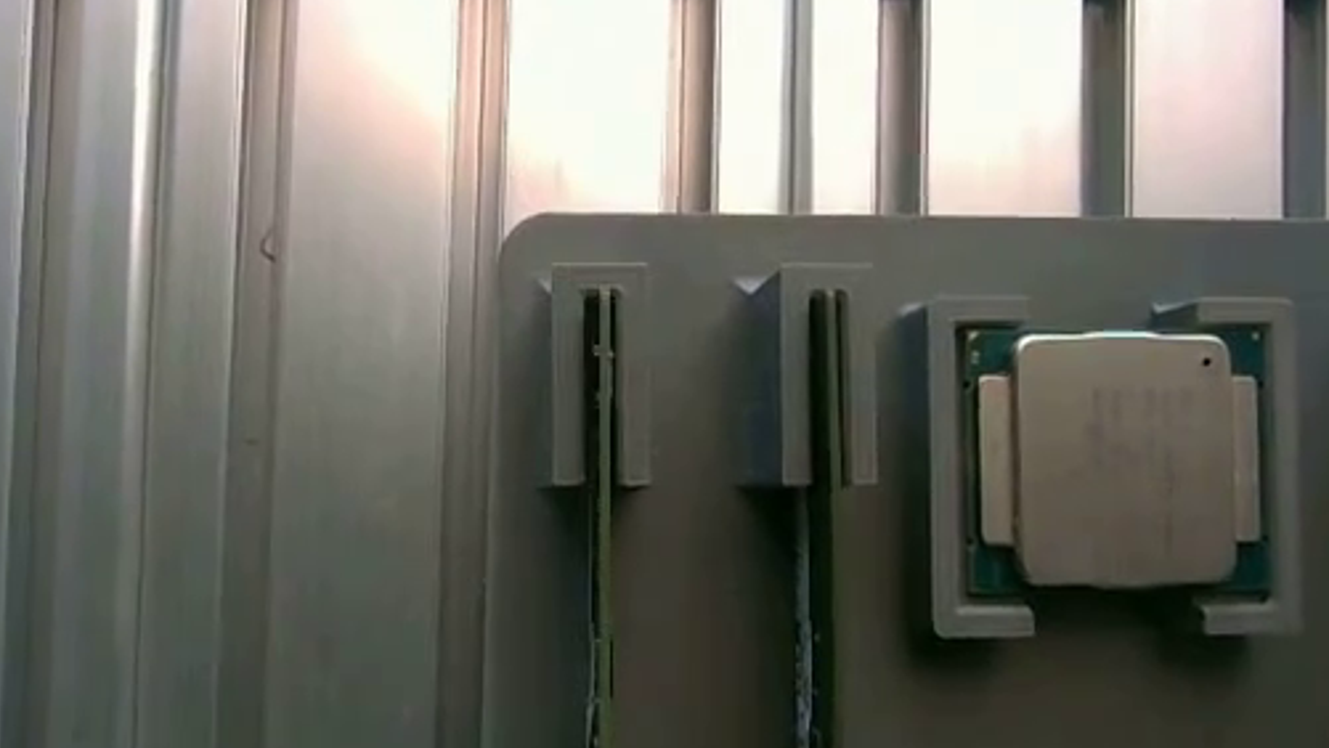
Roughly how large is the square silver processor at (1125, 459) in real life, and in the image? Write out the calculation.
Real span ≈ 4.3 cm
Endpoints: (1122, 332), (1128, 586)
Apparent span = sqrt((1128 - 1122)^2 + (586 - 332)^2) = 254 px
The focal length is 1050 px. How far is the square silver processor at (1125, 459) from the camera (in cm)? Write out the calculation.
Depth = focal length * real span / apparent span = 1050 * 4.3 / 254 = 17.8 cm
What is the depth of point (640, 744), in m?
0.185
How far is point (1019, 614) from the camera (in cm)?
17.7
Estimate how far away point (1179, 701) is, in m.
0.188
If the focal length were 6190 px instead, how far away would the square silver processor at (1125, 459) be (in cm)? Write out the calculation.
Depth = focal length * real span / apparent span = 6190 * 4.3 / 254 = 104.8 cm
